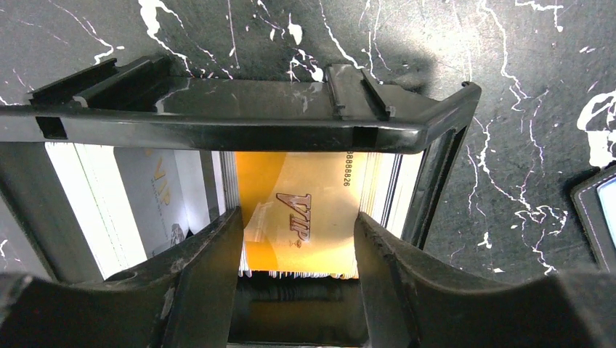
- is pixel (475,238) nearer to camera compared to pixel (248,24)
= No
- Distance from camera to pixel (299,25): does it exceed 70 mm?
= Yes
- checking depth order, pixel (383,48) or pixel (313,125) nearer the camera?
= pixel (313,125)
- How far back from the lens is pixel (411,251)? Measure in millimeters. Digits only.
= 93
- Can you tell how far pixel (349,220) is from the camera? Measure in millimeters. Digits only.
= 147
